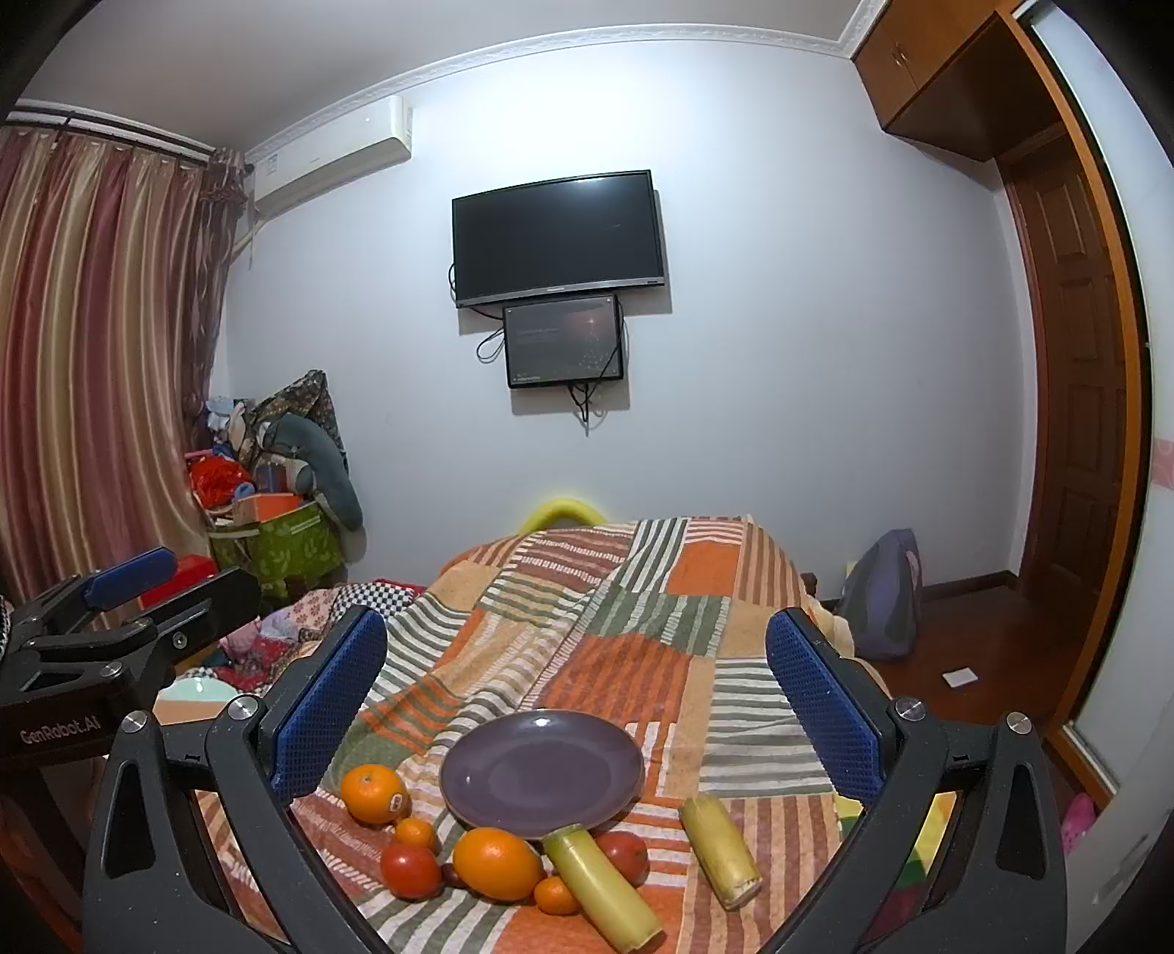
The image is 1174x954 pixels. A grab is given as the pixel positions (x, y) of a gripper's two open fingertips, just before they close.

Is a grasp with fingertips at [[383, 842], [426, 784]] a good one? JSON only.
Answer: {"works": false, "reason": "slips"}

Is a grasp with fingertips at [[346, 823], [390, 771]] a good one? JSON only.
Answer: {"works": true}

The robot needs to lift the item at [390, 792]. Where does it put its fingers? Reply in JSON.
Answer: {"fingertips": [[338, 815], [416, 786]]}

